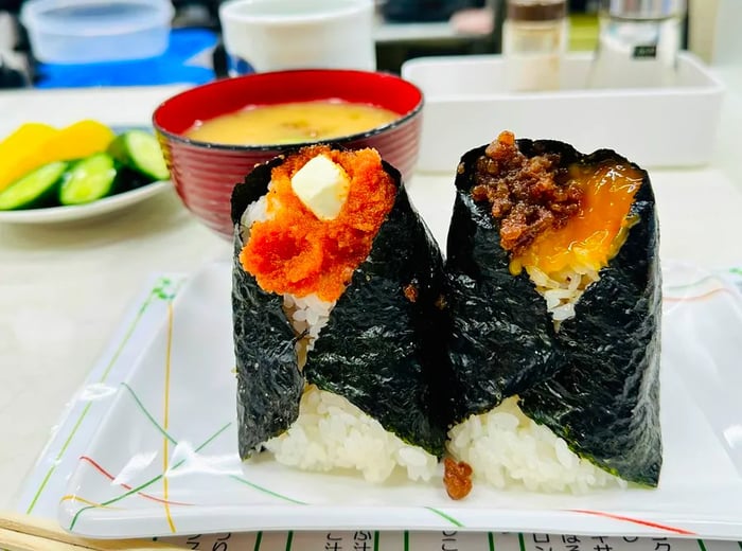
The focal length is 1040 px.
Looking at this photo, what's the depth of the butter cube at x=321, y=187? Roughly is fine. Somewhere near 32 centimeters.
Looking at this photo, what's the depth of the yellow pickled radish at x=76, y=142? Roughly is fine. Somewhere near 50 centimeters.
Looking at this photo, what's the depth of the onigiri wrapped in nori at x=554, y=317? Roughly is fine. Somewhere near 32 centimeters.
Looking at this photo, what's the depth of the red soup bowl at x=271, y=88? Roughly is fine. Somewhere near 46 centimeters.
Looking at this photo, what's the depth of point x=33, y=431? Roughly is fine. Somewhere near 36 centimeters.
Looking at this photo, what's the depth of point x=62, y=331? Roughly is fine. Somewhere near 41 centimeters.
